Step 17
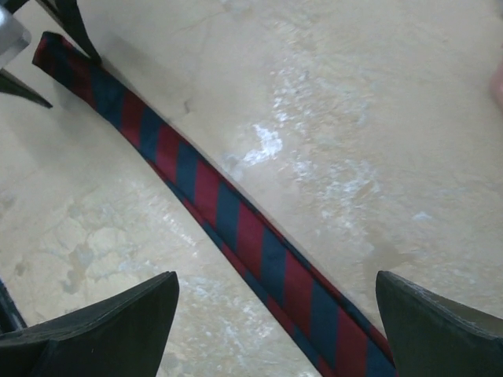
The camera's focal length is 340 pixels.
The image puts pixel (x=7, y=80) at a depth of 291mm.
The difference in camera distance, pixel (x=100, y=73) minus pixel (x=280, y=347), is 99mm.
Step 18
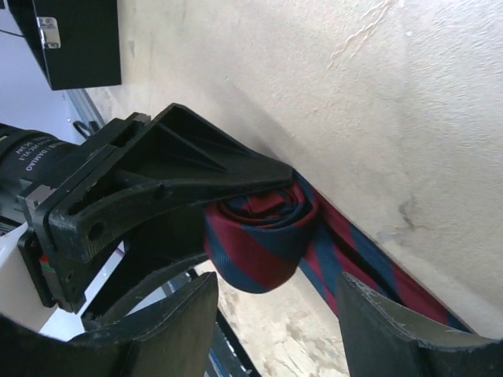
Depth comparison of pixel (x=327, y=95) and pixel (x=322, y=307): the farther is pixel (x=322, y=307).
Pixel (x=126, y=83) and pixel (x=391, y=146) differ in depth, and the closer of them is pixel (x=391, y=146).
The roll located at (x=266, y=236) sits 172mm from the camera.
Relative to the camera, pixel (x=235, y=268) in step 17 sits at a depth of 277mm.
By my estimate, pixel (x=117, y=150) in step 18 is 169mm from the camera.
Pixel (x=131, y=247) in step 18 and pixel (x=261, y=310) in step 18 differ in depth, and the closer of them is pixel (x=131, y=247) in step 18.
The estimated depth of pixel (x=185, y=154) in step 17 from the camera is 307mm.
